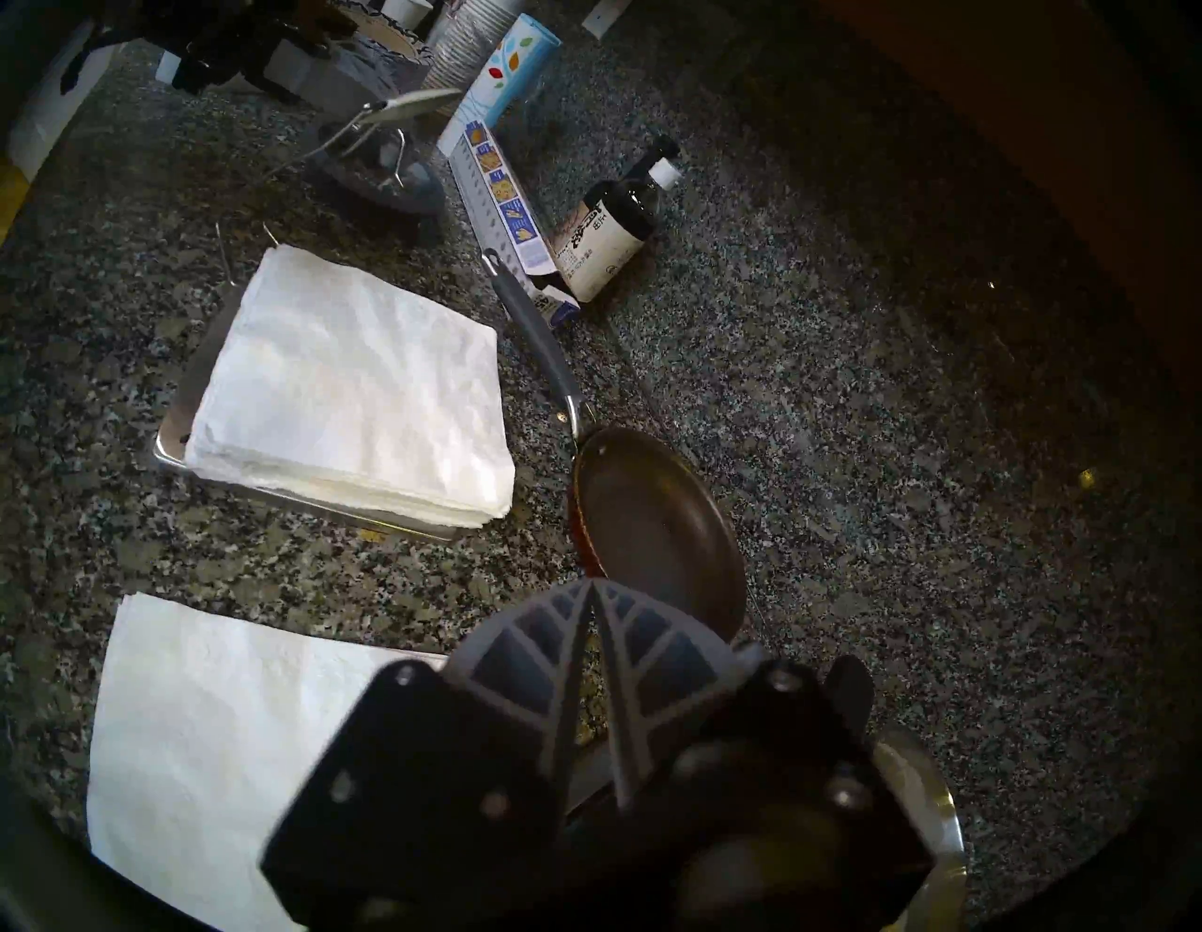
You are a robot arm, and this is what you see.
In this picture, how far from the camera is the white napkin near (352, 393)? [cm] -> 25.0 cm
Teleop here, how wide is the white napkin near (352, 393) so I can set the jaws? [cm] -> 17.2 cm
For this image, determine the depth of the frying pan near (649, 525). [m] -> 0.424 m
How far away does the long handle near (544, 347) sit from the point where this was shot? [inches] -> 15.2 in
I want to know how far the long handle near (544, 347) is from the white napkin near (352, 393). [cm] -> 17.5 cm
